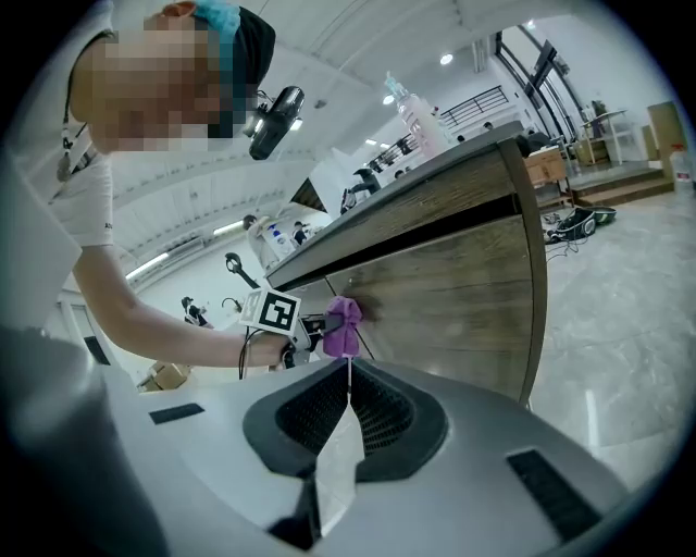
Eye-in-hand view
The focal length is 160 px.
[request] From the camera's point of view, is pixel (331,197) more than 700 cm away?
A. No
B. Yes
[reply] A
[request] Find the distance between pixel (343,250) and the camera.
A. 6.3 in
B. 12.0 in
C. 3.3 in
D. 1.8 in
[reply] B
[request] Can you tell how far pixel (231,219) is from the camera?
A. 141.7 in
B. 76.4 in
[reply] A
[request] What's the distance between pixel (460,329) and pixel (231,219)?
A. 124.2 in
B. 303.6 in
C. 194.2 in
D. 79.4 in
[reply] C
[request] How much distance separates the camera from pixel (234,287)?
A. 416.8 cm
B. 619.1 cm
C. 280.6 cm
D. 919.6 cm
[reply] A
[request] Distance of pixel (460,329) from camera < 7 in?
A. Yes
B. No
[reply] B
